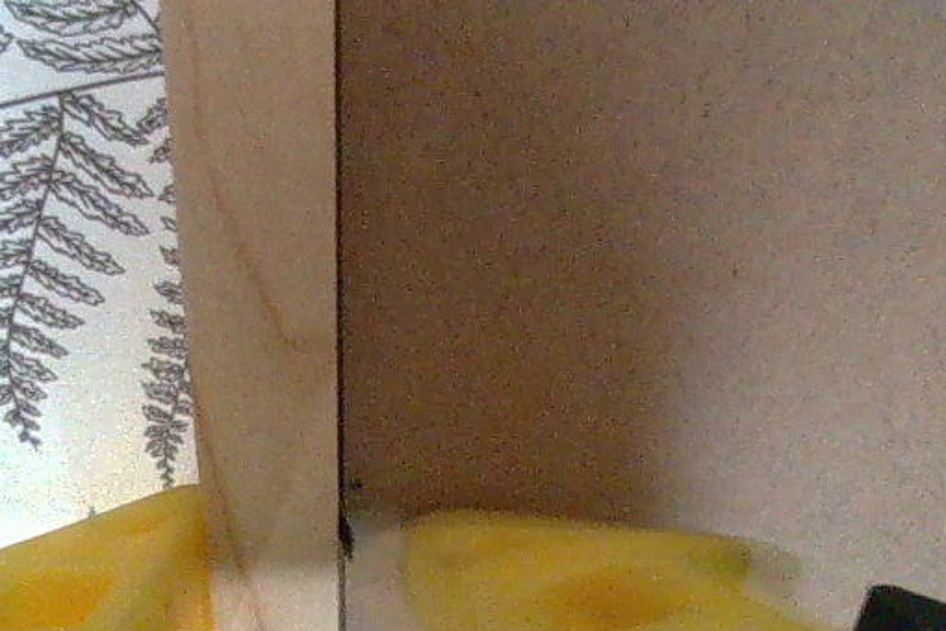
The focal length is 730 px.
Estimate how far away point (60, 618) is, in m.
0.073
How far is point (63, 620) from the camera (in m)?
0.073
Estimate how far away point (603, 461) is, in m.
0.096
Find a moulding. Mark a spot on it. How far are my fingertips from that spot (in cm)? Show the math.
Where the fingertips would meet: at (389, 518), depth: about 9.4 cm
Moulding: at (258, 179), depth: about 7.2 cm
Forward = object depth - fingertip depth = 7.2 - 9.4 = -2.2 cm
Right of the fingertips: about -1.3 cm
Down from the fingertips: about -4.2 cm
Distance = sqrt(forward^2 + right^2 + down^2) = sqrt((-2.2)^2 + (-1.3)^2 + (-4.2)^2) = 4.9 cm
